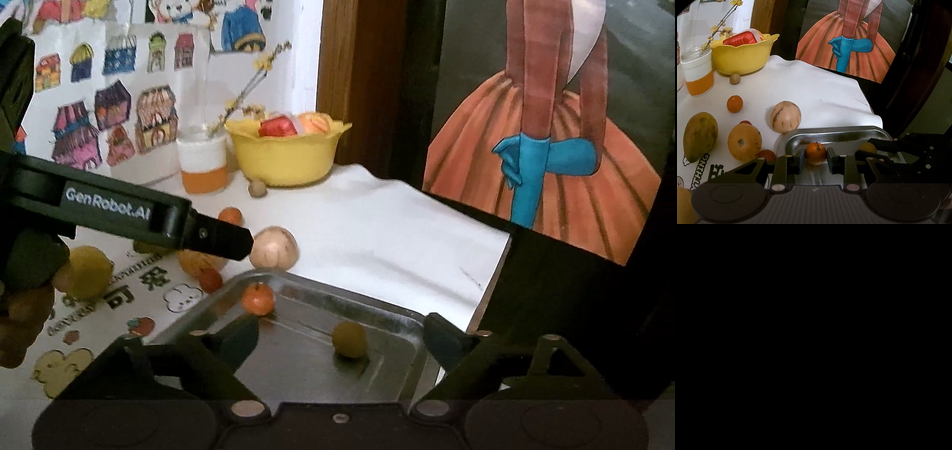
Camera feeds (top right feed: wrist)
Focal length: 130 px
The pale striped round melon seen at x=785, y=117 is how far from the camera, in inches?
7.0 inches
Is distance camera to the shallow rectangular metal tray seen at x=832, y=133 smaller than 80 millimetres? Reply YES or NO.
NO
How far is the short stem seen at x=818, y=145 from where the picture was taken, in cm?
14.1 centimetres
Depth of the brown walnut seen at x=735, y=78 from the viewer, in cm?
24.9 centimetres
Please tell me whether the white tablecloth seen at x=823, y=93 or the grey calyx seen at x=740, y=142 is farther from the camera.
The white tablecloth
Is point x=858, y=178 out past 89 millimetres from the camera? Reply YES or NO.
NO
